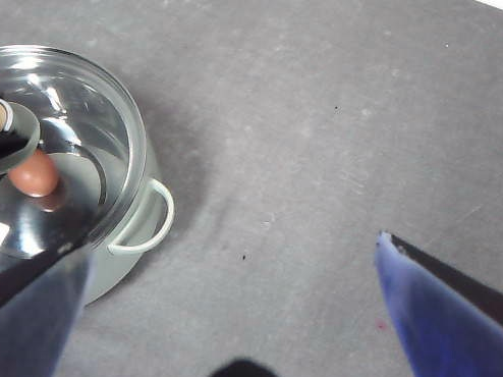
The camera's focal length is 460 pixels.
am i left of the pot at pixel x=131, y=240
no

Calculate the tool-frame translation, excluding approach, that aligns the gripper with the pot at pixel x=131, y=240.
left by 9.1 cm and down by 14.5 cm

